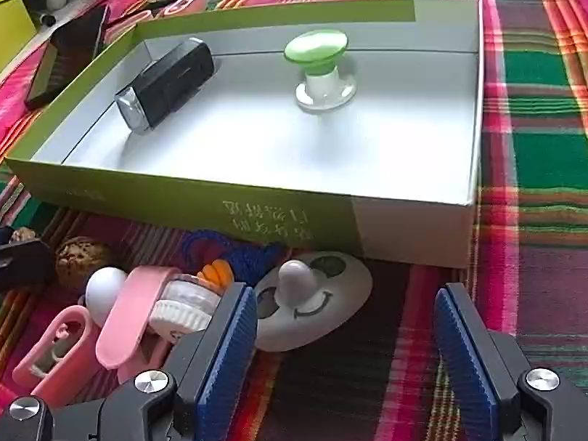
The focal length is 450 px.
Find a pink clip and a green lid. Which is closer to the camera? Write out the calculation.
Pink clip: at (60, 362), depth ≈ 13.3 cm
Green lid: at (314, 50), depth ≈ 21.4 cm
Compare the depths: 13.3 < 21.4
Closer to the camera: pink clip
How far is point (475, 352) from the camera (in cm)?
8.6
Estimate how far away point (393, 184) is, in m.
0.187
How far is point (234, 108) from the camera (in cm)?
24.6
